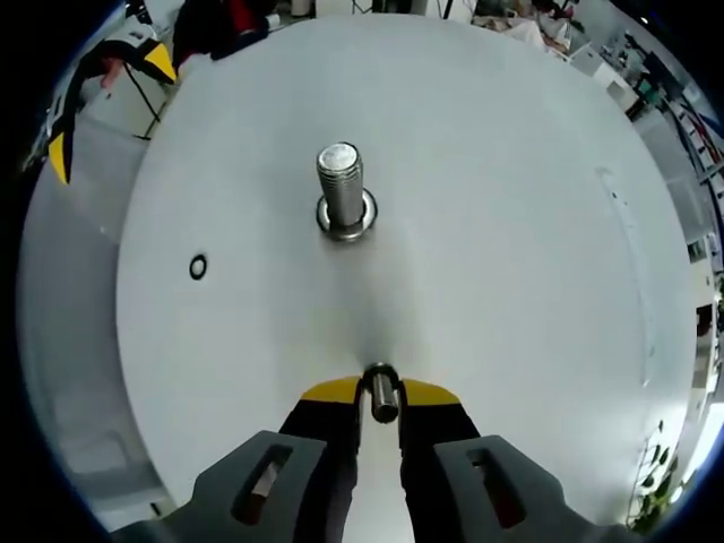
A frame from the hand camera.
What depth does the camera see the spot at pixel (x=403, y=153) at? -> About 16cm
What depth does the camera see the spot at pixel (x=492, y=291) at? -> About 14cm
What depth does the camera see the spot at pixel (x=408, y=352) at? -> About 14cm
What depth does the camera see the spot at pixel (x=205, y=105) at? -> About 18cm
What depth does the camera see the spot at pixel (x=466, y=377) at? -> About 13cm
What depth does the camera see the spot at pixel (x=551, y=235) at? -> About 15cm
